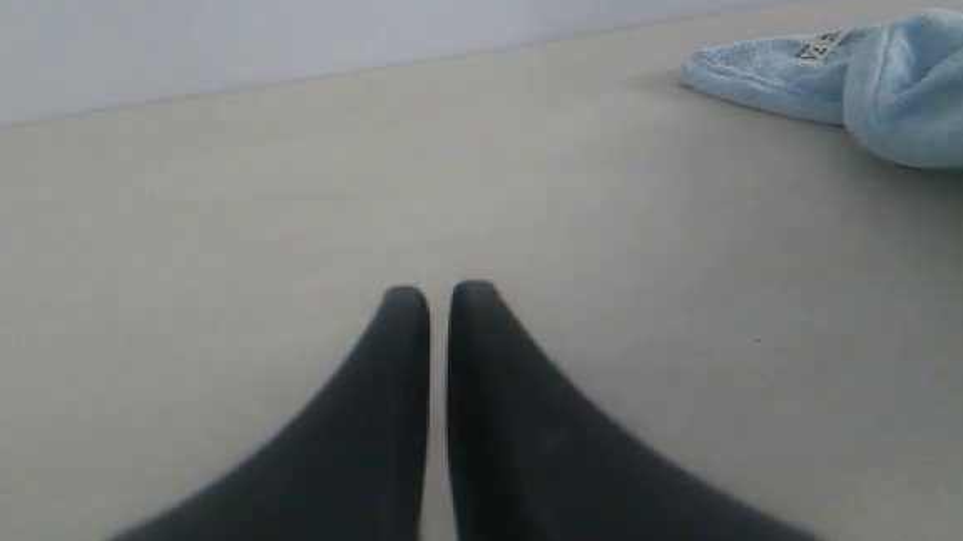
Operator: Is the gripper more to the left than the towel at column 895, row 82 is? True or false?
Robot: true
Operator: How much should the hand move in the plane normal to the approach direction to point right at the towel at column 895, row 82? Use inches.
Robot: 10.1 inches right and 2.0 inches down
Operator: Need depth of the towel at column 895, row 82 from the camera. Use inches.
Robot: roughly 18.4 inches
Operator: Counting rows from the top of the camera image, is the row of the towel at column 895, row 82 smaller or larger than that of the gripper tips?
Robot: smaller
